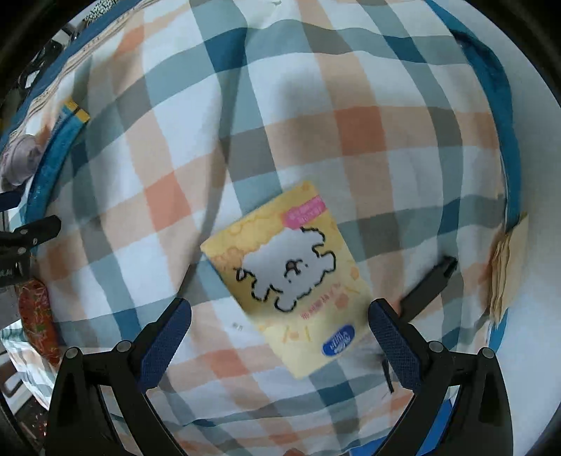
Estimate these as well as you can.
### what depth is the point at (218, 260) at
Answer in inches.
That's 4.1 in.

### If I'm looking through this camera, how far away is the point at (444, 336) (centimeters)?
Looks like 15.8 cm.

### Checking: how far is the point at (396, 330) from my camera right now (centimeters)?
The point at (396, 330) sits about 7.5 cm away.

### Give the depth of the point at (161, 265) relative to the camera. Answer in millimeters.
That's 126 mm.

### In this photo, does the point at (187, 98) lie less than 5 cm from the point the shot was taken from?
No.

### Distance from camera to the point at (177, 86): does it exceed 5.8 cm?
Yes.

